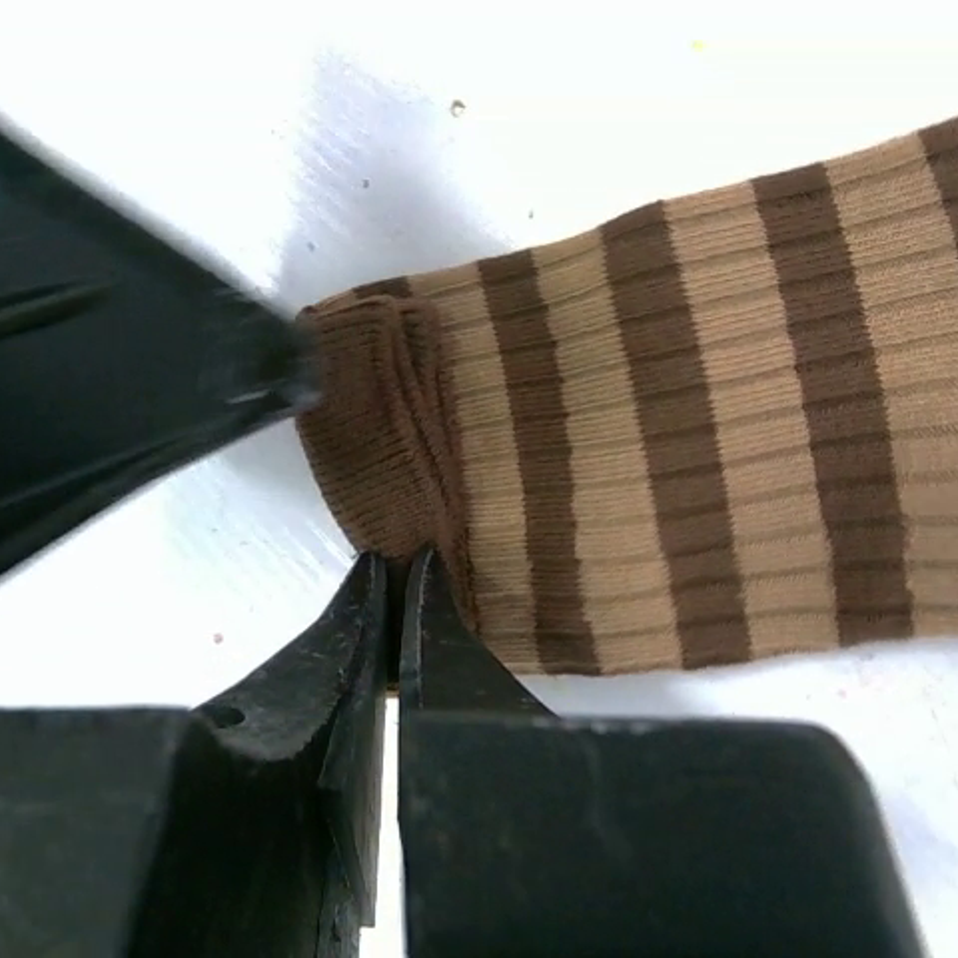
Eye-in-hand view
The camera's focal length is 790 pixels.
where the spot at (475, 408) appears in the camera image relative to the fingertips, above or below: above
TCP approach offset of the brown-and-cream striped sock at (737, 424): 8 mm
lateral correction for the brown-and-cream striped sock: right
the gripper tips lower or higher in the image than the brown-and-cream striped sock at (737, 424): lower
